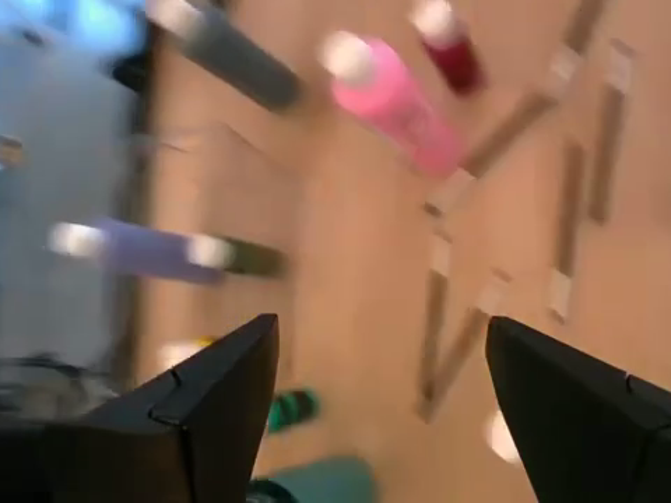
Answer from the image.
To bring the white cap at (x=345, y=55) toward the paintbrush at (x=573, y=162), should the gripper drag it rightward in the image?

Yes.

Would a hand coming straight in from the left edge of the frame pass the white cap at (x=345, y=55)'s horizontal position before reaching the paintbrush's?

Yes.

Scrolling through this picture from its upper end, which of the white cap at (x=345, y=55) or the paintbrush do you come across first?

The white cap.

